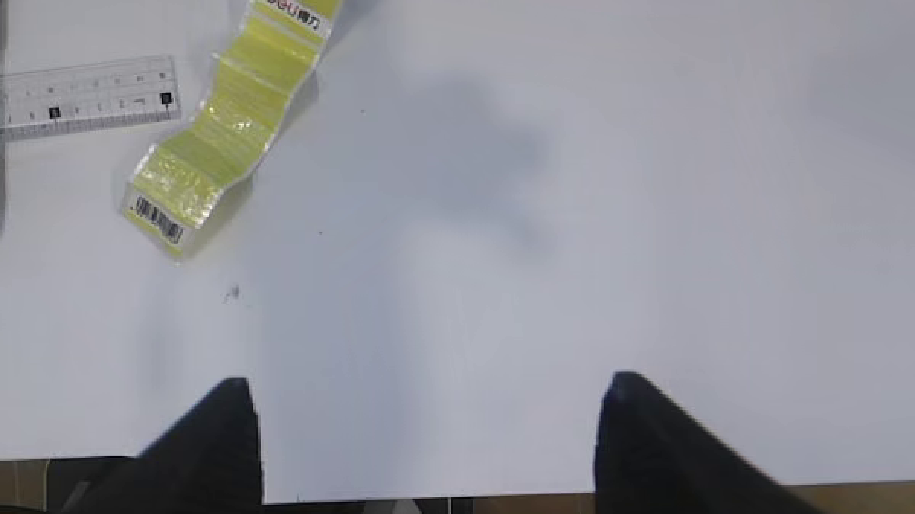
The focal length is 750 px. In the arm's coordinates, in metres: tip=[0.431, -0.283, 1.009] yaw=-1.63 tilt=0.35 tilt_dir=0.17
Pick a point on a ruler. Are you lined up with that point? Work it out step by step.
Ruler: at (80, 99)
Going straight down, the gripper lands at: (454, 251)
Offset right in the picture: about -0.173 m
Offset up in the picture: about 0.070 m
Picture right, in the arm's axes = (cos(yaw), sin(yaw)) = (cos(-1.63), sin(-1.63)) = (-0.059, -0.998)
Picture up, in the arm's axes = (-sin(yaw), cos(yaw)) = (0.998, -0.059)
Move = offset right * picture right + offset up * picture up = -0.173 * (-0.059, -0.998) + 0.070 * (0.998, -0.059) = (0.080, 0.169) m
New position = tip + move = (0.431, -0.283) + (0.080, 0.169) = (0.511, -0.114) m
Distance to move = sqrt(0.080^2 + 0.169^2) = 0.187 m
Lined up (within 0.02 m)? 0.187 >= 0.02, so no
